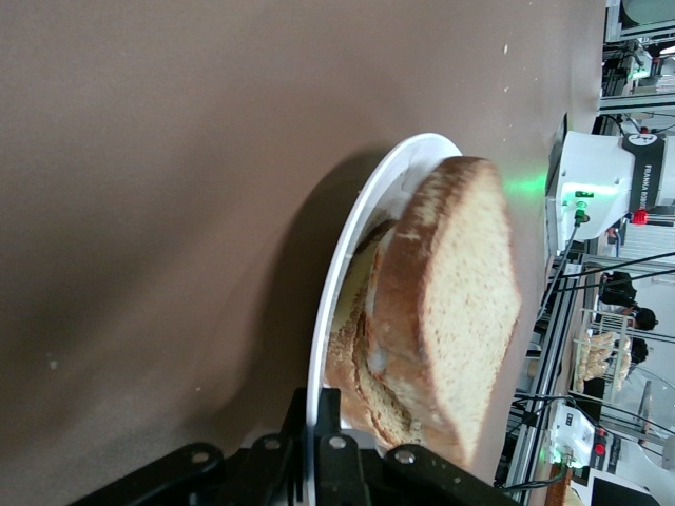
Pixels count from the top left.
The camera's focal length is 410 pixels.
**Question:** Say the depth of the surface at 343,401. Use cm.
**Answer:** Approx. 16.9 centimetres

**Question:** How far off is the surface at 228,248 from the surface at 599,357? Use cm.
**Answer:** Approx. 176.3 centimetres

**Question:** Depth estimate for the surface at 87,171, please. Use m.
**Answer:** Approx. 0.105 metres

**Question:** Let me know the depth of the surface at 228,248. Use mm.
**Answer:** Approx. 146 millimetres

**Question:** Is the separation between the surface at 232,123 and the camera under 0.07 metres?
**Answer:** Nope

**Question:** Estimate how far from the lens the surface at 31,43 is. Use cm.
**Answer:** Approx. 9.3 centimetres

